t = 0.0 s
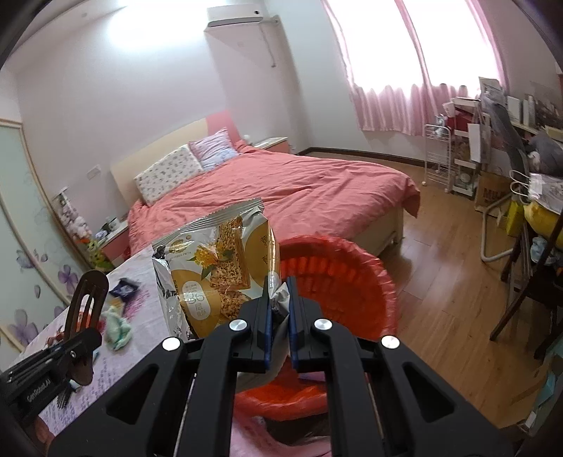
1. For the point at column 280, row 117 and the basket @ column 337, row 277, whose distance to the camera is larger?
The point at column 280, row 117.
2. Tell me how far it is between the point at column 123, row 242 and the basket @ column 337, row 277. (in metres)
2.07 m.
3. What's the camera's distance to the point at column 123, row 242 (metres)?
1.67 m.
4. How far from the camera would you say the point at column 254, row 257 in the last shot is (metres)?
0.14 m.
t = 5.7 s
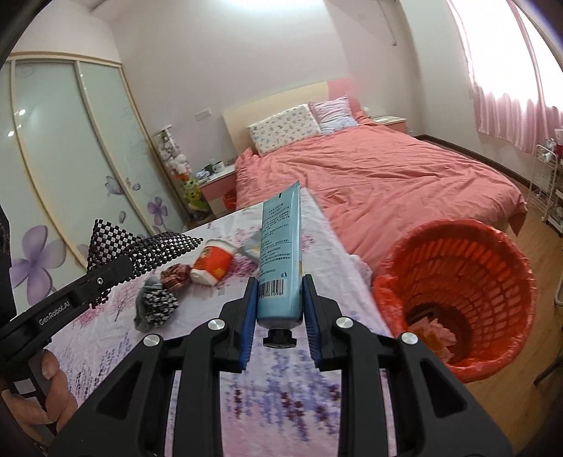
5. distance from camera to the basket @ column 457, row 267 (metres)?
0.32 m.
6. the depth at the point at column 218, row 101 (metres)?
1.91 m.
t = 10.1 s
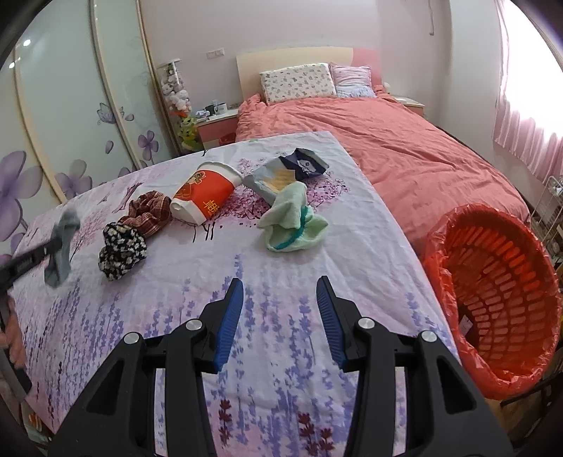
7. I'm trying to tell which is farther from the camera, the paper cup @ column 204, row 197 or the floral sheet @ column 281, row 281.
The paper cup.
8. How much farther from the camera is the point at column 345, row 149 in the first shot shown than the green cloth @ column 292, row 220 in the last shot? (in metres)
2.40 m.
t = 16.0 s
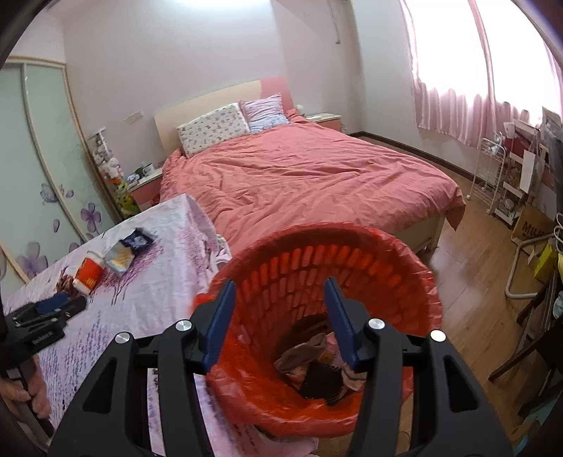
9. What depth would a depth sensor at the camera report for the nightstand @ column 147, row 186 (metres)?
1.75 m.
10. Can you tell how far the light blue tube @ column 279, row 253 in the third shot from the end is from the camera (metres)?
0.12 m.
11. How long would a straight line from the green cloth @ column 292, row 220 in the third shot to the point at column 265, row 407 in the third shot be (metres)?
0.17 m.
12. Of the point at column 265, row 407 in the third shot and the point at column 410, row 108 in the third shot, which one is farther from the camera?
The point at column 410, row 108 in the third shot.
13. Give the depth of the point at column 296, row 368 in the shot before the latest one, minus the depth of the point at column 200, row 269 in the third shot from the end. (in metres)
-0.22 m.
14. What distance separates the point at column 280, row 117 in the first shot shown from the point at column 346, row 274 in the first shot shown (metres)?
2.81 m.
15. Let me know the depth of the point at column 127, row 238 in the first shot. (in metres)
1.68 m.
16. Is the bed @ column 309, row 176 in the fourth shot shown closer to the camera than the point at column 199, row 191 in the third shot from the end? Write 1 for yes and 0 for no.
1
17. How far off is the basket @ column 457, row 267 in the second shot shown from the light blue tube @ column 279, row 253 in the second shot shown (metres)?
0.41 m.
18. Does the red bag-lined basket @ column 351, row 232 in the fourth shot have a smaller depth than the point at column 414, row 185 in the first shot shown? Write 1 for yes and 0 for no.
1
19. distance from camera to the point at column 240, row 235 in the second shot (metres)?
0.47 m.
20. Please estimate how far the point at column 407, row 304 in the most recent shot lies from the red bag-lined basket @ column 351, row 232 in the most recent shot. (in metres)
0.13 m.
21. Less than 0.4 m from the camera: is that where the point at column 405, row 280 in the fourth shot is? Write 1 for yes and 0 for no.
1
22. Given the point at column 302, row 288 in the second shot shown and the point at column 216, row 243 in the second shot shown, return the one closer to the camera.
The point at column 302, row 288 in the second shot shown.
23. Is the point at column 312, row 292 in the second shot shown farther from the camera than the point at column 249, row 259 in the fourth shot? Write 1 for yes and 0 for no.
0
